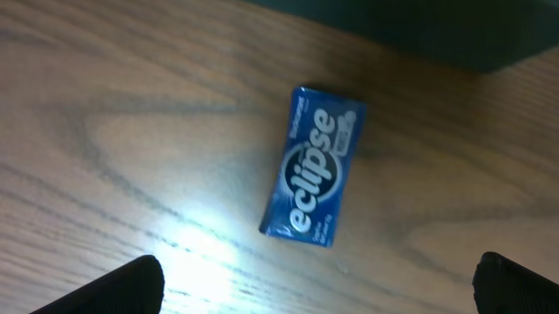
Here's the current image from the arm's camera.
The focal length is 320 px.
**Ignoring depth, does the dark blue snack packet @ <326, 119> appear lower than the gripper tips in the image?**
No.

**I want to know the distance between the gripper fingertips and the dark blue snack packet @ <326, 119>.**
About 0.088 metres from the dark blue snack packet @ <326, 119>.

